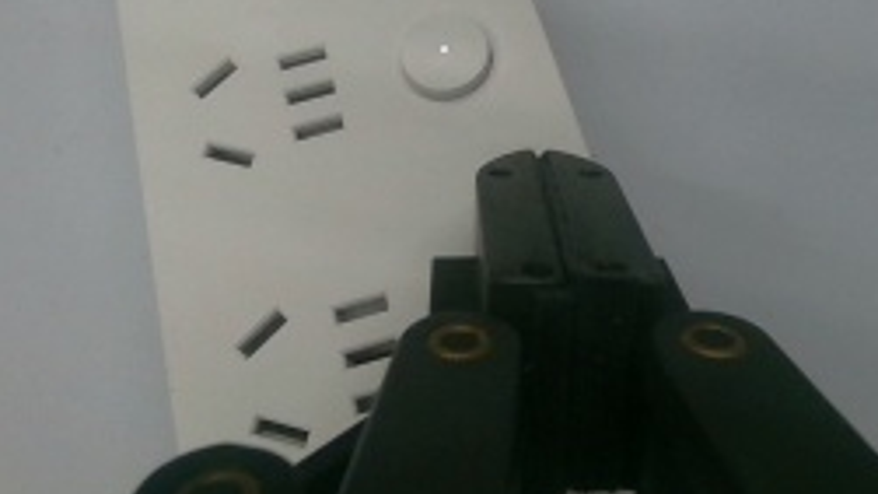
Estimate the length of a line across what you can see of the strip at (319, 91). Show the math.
True size ≈ 6.8 cm
Edges: (132, 116), (555, 61)
Size in pixels = sqrt((555 - 132)^2 + (116 - 61)^2) = 427 px
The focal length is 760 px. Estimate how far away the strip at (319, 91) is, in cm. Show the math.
Distance from the camera = focal length * true size / size in pixels = 760 * 6.8 / 427 = 12.1 cm
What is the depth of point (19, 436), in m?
0.134
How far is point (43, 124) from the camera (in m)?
0.155
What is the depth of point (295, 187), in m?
0.116
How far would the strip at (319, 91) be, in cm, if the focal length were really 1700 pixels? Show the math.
Distance from the camera = focal length * true size / size in pixels = 1700 * 6.8 / 427 = 27.1 cm
